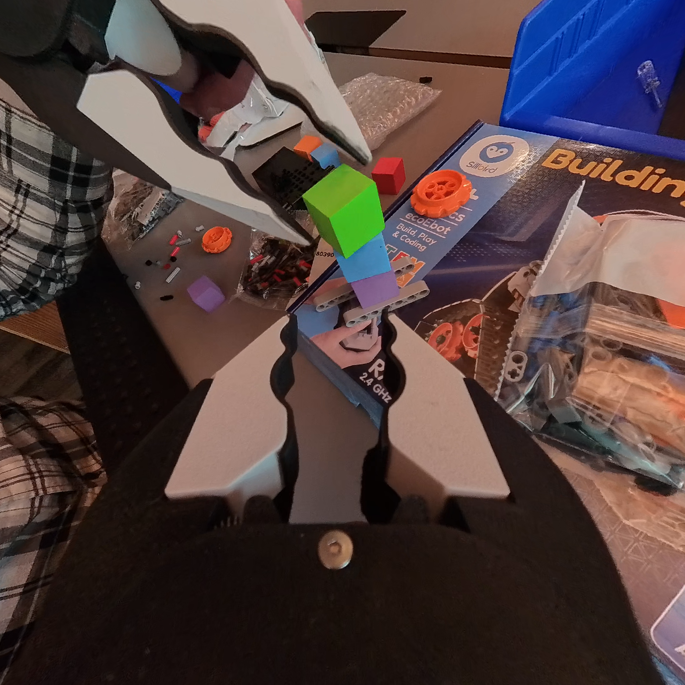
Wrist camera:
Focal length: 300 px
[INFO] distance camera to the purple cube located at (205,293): 31 cm
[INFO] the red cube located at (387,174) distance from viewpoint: 30 cm
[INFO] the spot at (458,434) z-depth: 7 cm
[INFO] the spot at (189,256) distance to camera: 39 cm
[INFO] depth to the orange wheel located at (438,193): 21 cm
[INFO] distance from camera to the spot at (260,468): 7 cm
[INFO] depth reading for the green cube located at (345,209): 13 cm
